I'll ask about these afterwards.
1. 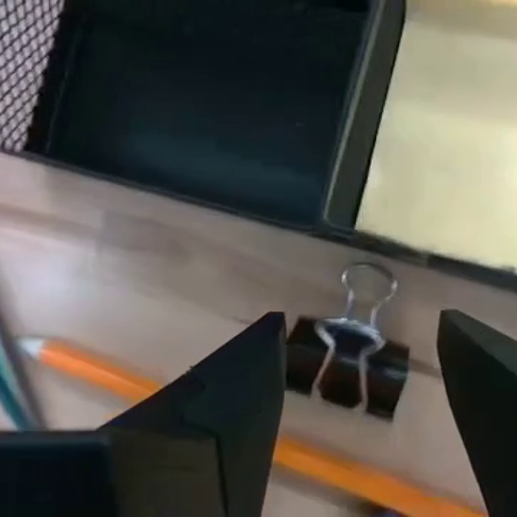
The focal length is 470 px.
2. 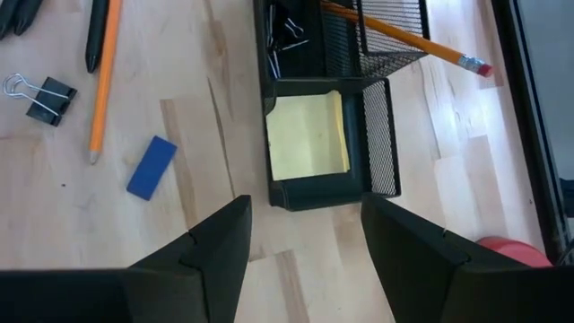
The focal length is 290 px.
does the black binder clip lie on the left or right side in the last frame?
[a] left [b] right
[a]

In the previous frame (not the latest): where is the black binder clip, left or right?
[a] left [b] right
[b]

